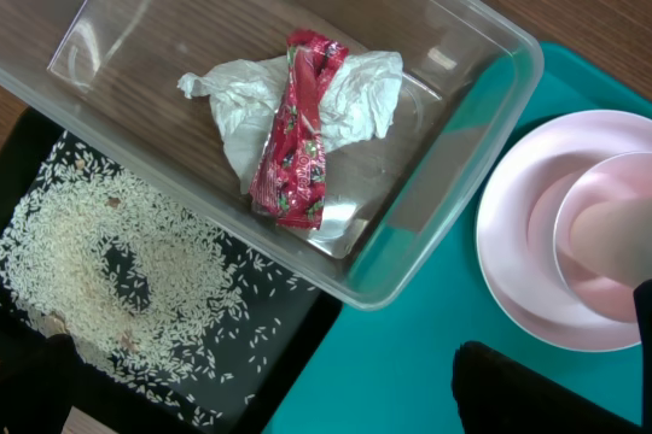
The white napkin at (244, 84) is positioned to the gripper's left.
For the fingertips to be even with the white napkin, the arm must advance 20 cm.
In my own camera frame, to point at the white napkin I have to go up.
